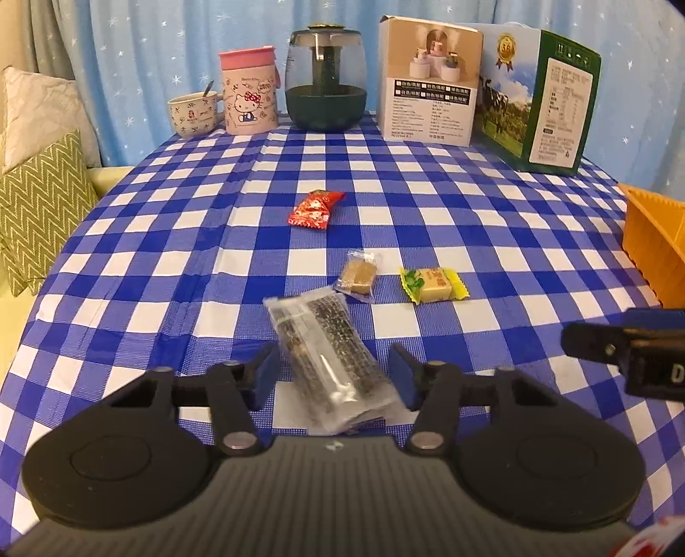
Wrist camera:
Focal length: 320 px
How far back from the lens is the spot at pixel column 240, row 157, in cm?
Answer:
36.9
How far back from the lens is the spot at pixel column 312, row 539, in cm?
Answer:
3.6
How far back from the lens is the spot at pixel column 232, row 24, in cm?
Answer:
57.5
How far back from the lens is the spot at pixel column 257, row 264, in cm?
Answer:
22.6
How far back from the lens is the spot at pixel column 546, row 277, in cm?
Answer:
21.8
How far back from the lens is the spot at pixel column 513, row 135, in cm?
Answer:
35.3
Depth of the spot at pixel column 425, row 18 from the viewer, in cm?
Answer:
45.9
